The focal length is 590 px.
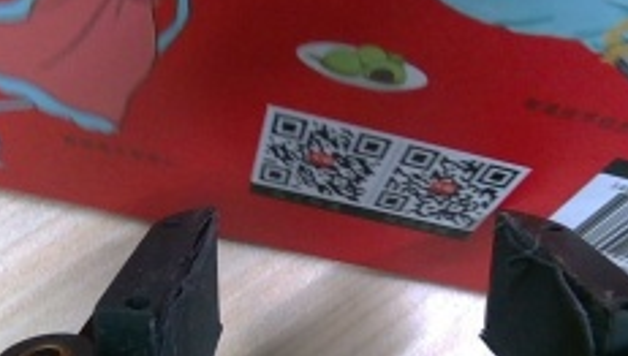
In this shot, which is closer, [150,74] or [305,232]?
[150,74]

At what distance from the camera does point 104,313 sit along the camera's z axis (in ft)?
0.22

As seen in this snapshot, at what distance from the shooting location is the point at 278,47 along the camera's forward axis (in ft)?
0.25

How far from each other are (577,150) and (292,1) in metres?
0.04

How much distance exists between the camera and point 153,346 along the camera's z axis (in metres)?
0.07

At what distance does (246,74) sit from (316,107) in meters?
0.01

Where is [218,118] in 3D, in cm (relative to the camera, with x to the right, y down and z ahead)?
(-1.3, -0.8, 8.4)

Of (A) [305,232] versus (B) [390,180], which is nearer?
(B) [390,180]

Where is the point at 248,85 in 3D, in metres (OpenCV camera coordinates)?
(-0.008, -0.012, 0.077)

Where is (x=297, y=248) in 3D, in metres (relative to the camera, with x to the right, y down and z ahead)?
(-0.003, 0.015, 0.125)

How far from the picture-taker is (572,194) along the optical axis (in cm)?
8.6

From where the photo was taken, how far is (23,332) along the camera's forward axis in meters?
0.12

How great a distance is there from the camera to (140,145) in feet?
0.30

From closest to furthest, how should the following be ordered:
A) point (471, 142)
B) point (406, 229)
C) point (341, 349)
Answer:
point (471, 142), point (406, 229), point (341, 349)

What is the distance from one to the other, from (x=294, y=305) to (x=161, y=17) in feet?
0.24

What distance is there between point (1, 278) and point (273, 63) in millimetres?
81

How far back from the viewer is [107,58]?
0.08m

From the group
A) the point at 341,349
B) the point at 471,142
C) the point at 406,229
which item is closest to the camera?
the point at 471,142

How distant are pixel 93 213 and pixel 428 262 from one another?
7.0cm

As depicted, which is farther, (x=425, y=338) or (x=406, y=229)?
(x=425, y=338)

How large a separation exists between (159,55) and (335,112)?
2.4 cm

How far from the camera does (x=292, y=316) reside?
0.13 metres

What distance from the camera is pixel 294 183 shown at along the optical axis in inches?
3.70
